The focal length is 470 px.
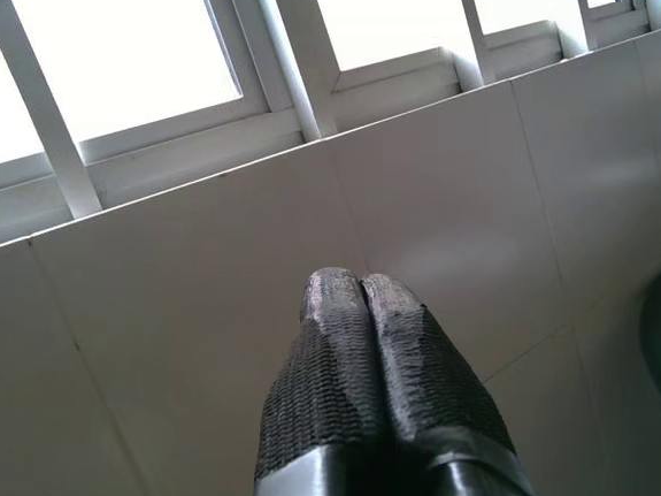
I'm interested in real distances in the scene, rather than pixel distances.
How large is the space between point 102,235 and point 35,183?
0.09 m

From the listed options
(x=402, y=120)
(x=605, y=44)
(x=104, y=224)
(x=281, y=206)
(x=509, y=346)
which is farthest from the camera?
(x=605, y=44)

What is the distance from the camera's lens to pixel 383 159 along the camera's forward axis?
0.32 m

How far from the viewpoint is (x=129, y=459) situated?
0.831 feet

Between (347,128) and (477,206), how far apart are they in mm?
125

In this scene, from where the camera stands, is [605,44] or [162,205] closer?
[162,205]

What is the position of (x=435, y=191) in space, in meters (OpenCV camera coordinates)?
(0.077, -0.042, 0.344)

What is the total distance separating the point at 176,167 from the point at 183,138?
0.02 meters

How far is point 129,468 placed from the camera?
0.832ft

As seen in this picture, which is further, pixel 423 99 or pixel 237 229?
pixel 423 99

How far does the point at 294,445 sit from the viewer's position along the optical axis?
59mm

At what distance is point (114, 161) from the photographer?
0.32 metres

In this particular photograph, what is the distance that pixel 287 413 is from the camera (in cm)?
6.2

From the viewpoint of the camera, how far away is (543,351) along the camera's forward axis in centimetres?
40.8

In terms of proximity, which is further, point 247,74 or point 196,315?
point 247,74

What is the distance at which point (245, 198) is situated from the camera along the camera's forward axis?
27.7 centimetres

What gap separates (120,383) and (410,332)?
227 mm

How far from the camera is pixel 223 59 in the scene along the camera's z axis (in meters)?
0.36

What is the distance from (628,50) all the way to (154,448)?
0.53m

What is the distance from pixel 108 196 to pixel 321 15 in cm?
22.7

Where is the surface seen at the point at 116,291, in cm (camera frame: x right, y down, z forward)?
(-11.4, 2.3, 24.8)

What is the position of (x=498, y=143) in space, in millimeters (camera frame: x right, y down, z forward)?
(135, -85, 374)

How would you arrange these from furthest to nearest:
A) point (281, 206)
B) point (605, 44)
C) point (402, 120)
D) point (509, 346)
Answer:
point (605, 44) > point (509, 346) > point (402, 120) > point (281, 206)
